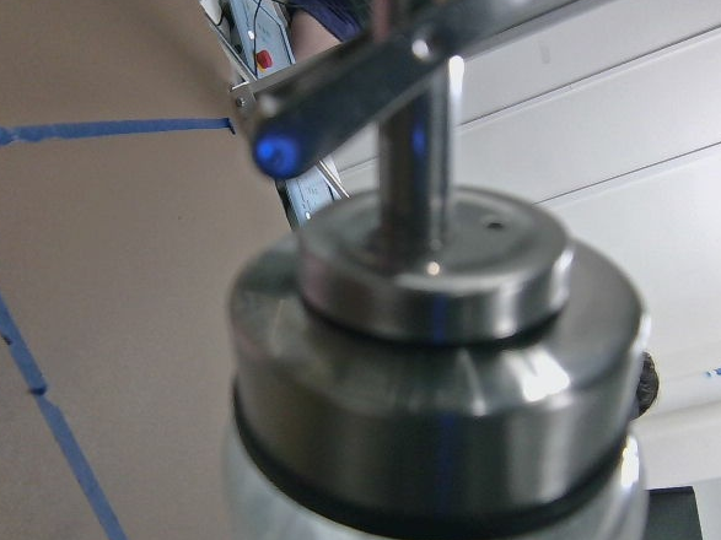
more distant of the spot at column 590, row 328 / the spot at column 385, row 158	spot at column 590, row 328
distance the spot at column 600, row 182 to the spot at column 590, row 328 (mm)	2337
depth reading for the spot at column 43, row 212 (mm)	315
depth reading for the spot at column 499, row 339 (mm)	168
